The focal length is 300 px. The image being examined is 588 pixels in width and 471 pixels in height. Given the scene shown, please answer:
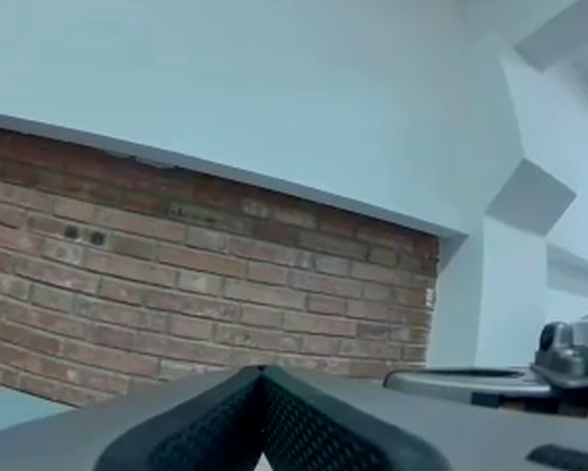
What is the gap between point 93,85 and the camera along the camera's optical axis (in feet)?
1.847

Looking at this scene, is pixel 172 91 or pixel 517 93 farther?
pixel 517 93

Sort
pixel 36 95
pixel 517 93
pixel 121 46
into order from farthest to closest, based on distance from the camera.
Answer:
1. pixel 517 93
2. pixel 121 46
3. pixel 36 95

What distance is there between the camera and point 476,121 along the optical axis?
92.5cm

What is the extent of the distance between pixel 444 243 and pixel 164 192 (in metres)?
0.917

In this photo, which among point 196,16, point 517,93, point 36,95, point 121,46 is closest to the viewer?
point 36,95

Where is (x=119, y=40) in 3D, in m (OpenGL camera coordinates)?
(-0.436, 0.502, -0.594)

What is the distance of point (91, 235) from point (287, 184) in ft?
1.676

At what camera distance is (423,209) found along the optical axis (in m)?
0.848

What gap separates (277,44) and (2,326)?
3.471 feet

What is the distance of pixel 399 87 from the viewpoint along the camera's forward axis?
2.916ft

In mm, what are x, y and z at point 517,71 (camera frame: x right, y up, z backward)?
(798, 556, -847)

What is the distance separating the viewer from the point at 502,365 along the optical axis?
821 mm

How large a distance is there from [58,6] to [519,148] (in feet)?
4.523

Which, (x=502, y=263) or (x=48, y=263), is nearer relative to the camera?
(x=48, y=263)

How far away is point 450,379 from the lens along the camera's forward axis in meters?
0.171

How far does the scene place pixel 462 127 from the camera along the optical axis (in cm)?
97.0

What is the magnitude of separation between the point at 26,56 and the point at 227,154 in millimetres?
600

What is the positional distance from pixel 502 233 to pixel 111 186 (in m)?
1.174

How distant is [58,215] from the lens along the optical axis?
61.7cm

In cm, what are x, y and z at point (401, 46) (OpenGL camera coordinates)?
(39.7, 66.5, -93.2)

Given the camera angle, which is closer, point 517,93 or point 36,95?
point 36,95

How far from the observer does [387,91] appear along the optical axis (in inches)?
34.15
